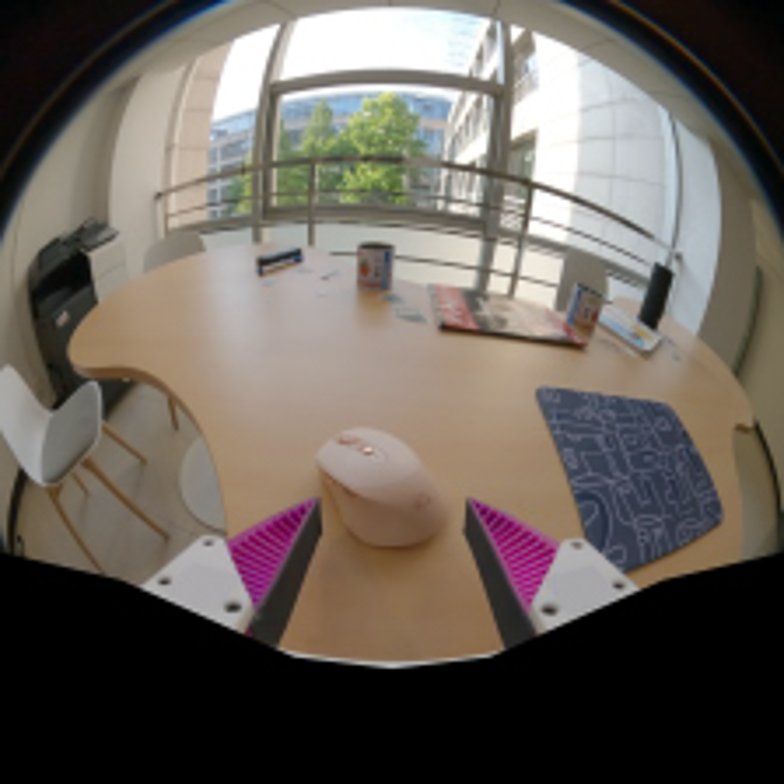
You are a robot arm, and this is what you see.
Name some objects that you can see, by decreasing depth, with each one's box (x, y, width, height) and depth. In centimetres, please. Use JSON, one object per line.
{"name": "white chair", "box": [553, 248, 53, 64], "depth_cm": 129.2}
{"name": "white chair", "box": [144, 231, 62, 199], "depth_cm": 110.0}
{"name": "mug", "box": [357, 242, 39, 48], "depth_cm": 53.6}
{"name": "mug", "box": [567, 284, 35, 52], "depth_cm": 50.8}
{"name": "beige computer mouse", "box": [315, 427, 133, 119], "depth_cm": 19.3}

